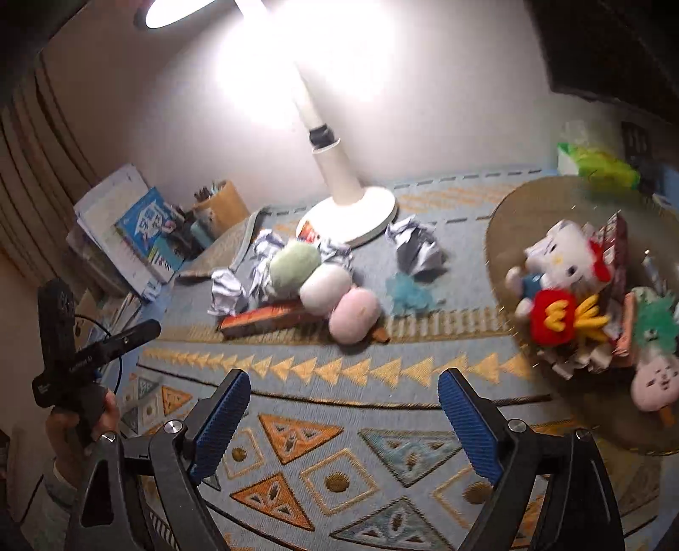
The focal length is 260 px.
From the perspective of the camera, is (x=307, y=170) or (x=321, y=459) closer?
(x=321, y=459)

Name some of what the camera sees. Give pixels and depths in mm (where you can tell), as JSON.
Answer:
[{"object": "patterned worktop", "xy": [340, 475], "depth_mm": 161}, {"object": "round basket", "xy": [510, 204], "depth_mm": 189}, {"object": "plush fries", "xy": [559, 318]}]

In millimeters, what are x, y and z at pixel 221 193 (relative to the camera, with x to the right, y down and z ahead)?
(-225, -195, 424)

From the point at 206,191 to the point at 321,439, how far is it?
0.49 metres

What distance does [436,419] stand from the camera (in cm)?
16.7

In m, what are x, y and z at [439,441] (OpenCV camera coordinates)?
(0.069, 0.101, 0.156)

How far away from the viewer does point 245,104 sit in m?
0.32

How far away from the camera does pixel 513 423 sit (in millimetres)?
64

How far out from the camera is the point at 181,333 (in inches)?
13.95

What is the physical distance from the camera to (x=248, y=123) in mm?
347

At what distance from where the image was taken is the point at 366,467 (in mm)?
160

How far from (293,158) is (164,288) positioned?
41.5cm

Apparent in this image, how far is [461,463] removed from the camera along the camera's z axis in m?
0.14

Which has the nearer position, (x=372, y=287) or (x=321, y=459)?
(x=321, y=459)

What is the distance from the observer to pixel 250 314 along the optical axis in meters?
0.29

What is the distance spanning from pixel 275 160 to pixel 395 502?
0.49m

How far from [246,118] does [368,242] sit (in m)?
0.30

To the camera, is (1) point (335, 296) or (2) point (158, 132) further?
(2) point (158, 132)
